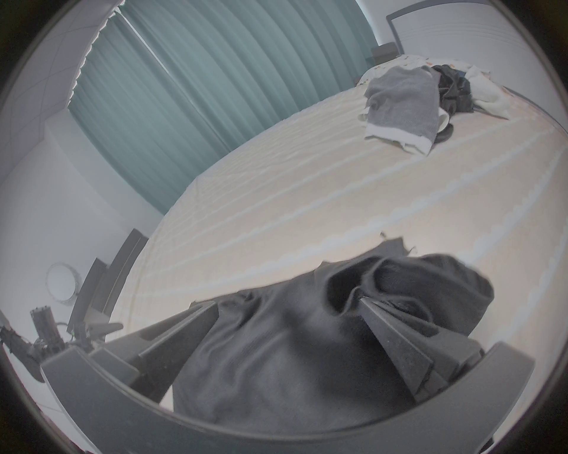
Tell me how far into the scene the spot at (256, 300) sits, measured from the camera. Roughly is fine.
Along the camera's viewing axis, the spot at (256, 300) is 15 cm out.
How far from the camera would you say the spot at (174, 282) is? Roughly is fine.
The estimated depth of the spot at (174, 282) from the camera is 30 cm.
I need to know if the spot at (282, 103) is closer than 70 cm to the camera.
no
